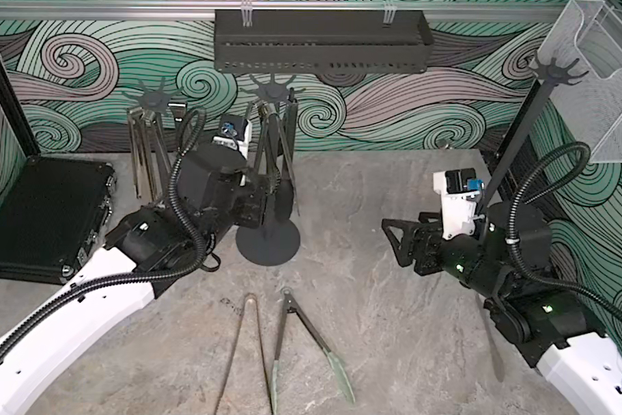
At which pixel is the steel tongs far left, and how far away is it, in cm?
(142, 119), 73.3 cm
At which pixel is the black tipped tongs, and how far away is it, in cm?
(285, 191), 86.5 cm
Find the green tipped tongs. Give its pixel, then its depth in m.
(288, 303), 0.960 m
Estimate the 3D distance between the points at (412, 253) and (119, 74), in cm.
76.1
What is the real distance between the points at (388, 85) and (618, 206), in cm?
50.5
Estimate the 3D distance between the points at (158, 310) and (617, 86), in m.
0.876
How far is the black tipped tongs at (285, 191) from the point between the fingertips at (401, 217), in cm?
20.4
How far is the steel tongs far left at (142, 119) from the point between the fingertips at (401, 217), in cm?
41.9
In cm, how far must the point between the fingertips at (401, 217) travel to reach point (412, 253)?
9.3
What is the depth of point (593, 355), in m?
0.495
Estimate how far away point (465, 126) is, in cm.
122.5
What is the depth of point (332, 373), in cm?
88.4
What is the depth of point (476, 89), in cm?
114.6
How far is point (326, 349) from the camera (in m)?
0.900
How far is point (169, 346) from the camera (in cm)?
92.4
